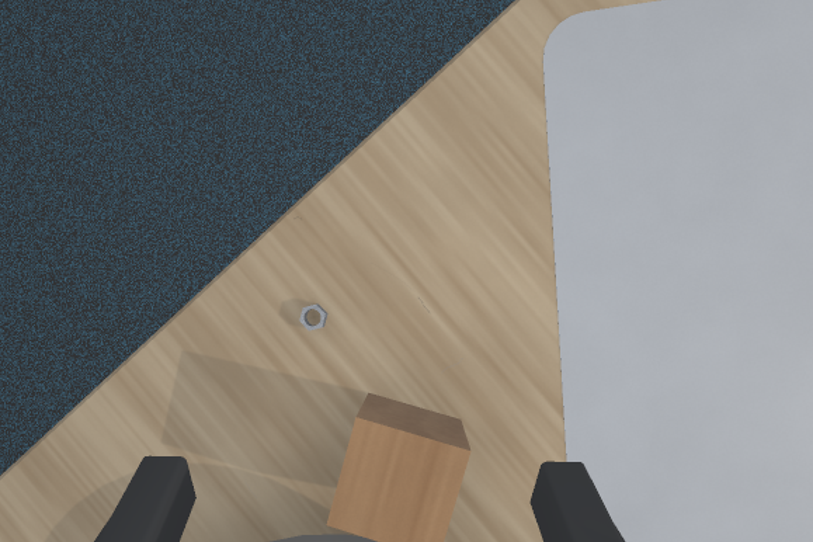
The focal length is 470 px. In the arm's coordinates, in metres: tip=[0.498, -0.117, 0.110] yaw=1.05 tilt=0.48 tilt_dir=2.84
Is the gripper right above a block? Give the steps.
Block: pixel (400, 476)
Going straight down, the gripper lands at: (392, 384)
Error right in the image ~ 0.006 m
Error up in the image ~ -0.023 m
Image right, in the arm's axes = (cos(yaw), sin(yaw)) = (cos(1.05), sin(1.05)) = (0.498, 0.867)
Image up, in the arm's axes = (-sin(yaw), cos(yaw)) = (-0.867, 0.498)
Move = error right * image right + error up * image up = 0.006 * (0.498, 0.867) + (-0.023) * (-0.867, 0.498) = (0.023, -0.006) m
New position = tip + move = (0.498, -0.117) + (0.023, -0.006) = (0.521, -0.123) m
Length of the move = sqrt(0.023**2 + (-0.006)**2) = 0.024 m
Lined up (within 0.02 m)? 0.024 >= 0.02, so no
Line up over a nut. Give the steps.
Nut: pixel (305, 316)
Going straight down, the gripper lands at: (392, 384)
Error right in the image ~ -0.036 m
Error up in the image ~ 0.028 m
Image right, in the arm's axes = (cos(yaw), sin(yaw)) = (cos(1.05), sin(1.05)) = (0.498, 0.867)
Image up, in the arm's axes = (-sin(yaw), cos(yaw)) = (-0.867, 0.498)
Move = error right * image right + error up * image up = -0.036 * (0.498, 0.867) + 0.028 * (-0.867, 0.498) = (-0.042, -0.017) m
New position = tip + move = (0.498, -0.117) + (-0.042, -0.017) = (0.456, -0.134) m
Length of the move = sqrt((-0.042)**2 + (-0.017)**2) = 0.045 m
Lined up before moving (within 0.02 m)? 0.045 >= 0.02, so no
